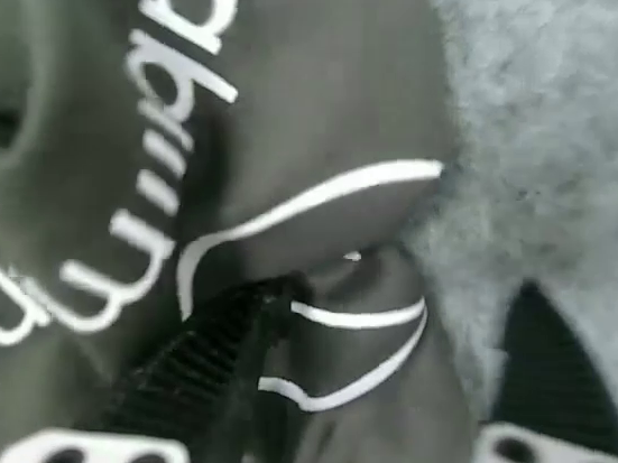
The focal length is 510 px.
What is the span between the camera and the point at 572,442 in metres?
0.076

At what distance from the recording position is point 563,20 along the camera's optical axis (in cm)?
9.1

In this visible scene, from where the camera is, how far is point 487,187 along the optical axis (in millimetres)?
109

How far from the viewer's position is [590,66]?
0.310 feet

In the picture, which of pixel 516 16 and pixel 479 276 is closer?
pixel 516 16

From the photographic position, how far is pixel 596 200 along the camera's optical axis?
0.108m

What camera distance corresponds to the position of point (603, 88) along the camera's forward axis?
9.6cm

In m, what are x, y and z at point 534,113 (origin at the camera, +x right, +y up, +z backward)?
(0.045, 0.023, -0.100)

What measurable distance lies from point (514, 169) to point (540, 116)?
0.012m

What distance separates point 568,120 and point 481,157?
0.058 feet

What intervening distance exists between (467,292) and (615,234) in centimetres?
3.4

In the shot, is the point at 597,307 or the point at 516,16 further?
the point at 597,307

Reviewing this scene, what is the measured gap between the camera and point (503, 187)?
0.109 meters

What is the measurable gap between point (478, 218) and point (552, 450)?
52 millimetres

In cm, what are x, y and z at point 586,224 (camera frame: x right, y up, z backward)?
(6.1, 0.1, -11.1)

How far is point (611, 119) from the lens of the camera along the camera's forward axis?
0.099 metres
